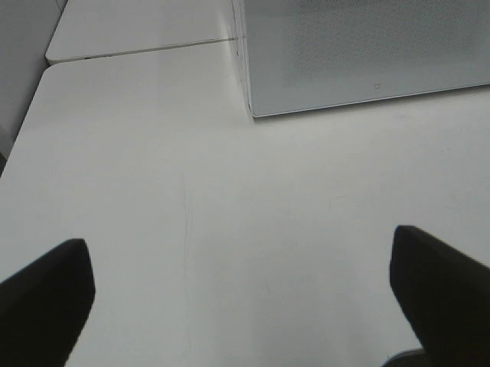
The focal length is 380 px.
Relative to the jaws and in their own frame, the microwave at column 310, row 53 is 0.086 m to the right, 0.038 m up and 0.375 m forward.
